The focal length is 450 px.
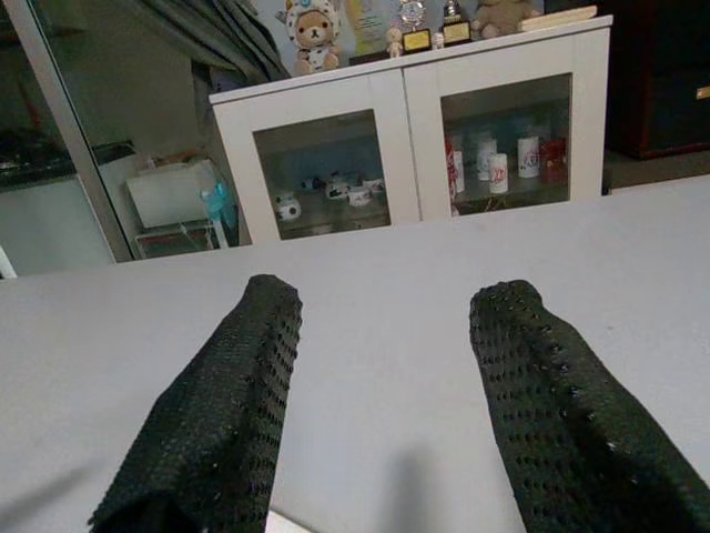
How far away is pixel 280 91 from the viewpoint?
33.34 inches

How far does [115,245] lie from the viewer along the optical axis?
1226 millimetres

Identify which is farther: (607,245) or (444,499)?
(607,245)

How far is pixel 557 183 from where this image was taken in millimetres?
914

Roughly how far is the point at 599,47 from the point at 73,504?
0.956m

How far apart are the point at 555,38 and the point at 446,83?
0.203 m

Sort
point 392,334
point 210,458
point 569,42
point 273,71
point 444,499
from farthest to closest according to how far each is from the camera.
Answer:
point 273,71 → point 569,42 → point 392,334 → point 444,499 → point 210,458

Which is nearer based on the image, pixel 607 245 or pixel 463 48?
pixel 607 245

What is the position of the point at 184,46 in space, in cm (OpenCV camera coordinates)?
(-38.7, -48.8, 101.8)

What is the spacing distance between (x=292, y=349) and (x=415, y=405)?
16.8cm

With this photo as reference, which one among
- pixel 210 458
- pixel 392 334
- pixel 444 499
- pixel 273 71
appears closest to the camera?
pixel 210 458

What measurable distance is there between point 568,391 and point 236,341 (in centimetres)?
5.1

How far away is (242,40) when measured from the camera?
1029mm

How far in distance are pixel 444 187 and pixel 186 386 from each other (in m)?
0.882

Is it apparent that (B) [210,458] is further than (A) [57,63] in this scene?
No

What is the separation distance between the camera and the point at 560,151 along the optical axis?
899 mm

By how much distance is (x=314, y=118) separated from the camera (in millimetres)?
862

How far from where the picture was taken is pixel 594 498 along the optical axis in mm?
60

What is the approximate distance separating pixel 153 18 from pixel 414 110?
0.624 metres

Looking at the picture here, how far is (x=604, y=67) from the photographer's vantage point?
80.9cm

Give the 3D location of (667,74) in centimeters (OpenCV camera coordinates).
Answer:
(57.9, -34.6, 83.5)

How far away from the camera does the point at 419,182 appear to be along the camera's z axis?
904 millimetres

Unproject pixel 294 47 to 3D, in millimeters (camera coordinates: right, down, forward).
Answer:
(-139, -487, 1023)
